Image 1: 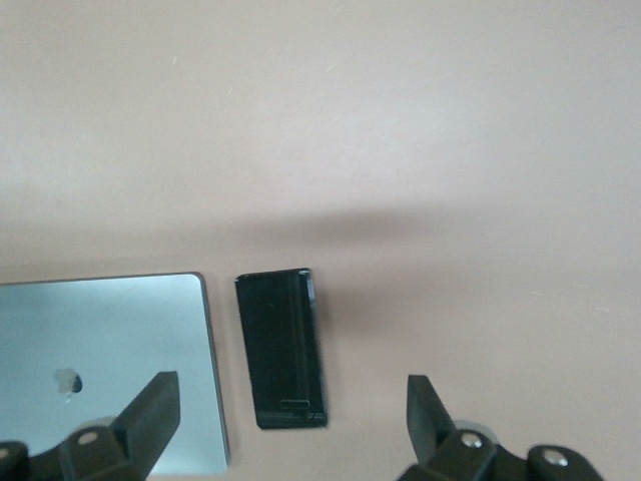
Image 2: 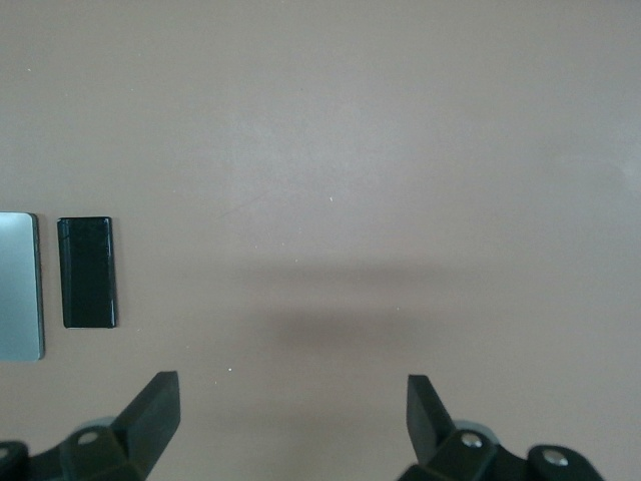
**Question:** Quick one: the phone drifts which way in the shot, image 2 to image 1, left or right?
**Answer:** right

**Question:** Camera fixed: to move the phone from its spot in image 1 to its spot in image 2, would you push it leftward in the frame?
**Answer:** yes

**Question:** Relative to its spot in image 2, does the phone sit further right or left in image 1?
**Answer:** right

